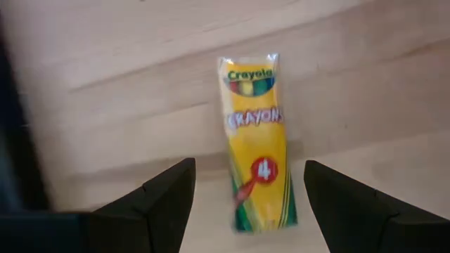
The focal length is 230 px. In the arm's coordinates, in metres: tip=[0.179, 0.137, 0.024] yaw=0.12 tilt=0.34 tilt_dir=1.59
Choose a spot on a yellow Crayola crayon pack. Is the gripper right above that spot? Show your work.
Yellow Crayola crayon pack: at (256, 140)
Where the gripper would land: (244, 163)
Gap right in the image ≈ 0.007 m
Gap up in the image ≈ 0.012 m
Image right, in the arm's axes = (cos(yaw), sin(yaw)) = (cos(0.12), sin(0.12)) = (0.993, 0.120)
Image up, in the arm's axes = (-sin(yaw), cos(yaw)) = (-0.120, 0.993)
Move = gap right × image right + gap up × image up = 0.007 × (0.993, 0.120) + 0.012 × (-0.120, 0.993) = (0.006, 0.013) m
New position = tip + move = (0.179, 0.137) + (0.006, 0.013) = (0.185, 0.150) m
Distance to move = √(0.006² + 0.013²) = 0.014 m
Lined up (within 0.02 m)? 0.014 < 0.02, so yes
